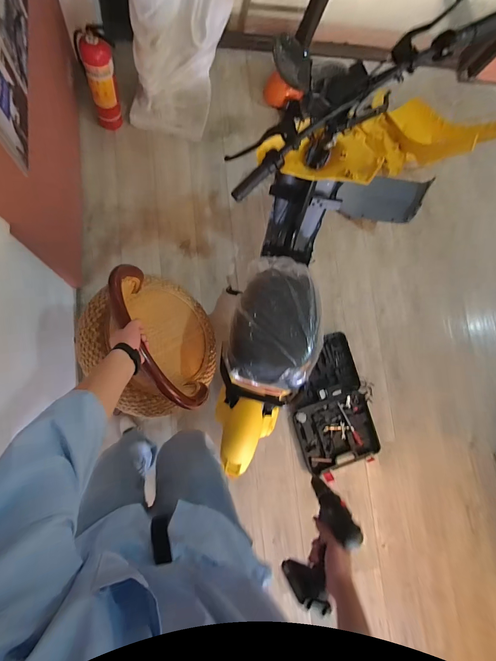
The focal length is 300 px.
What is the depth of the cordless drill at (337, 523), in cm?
66.6
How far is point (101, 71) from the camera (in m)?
1.306
